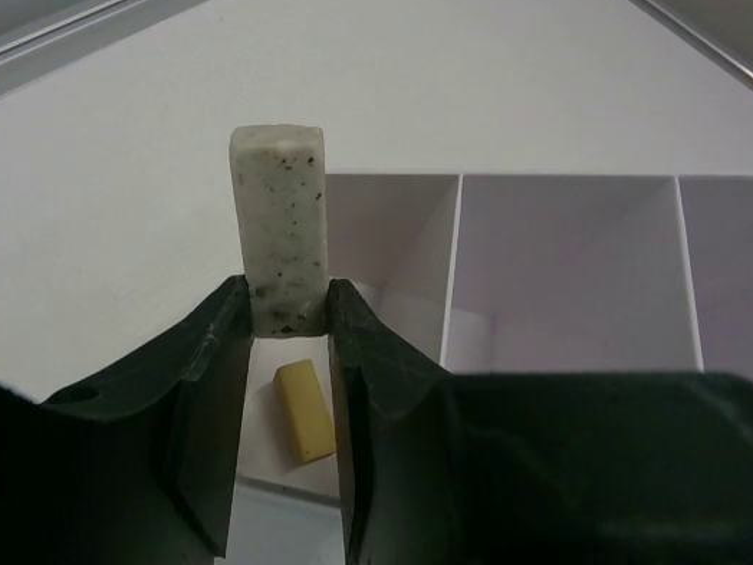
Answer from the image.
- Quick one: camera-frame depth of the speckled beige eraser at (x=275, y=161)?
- Approximately 11.6 centimeters.
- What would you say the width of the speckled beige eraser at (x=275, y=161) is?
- roughly 1.9 centimeters
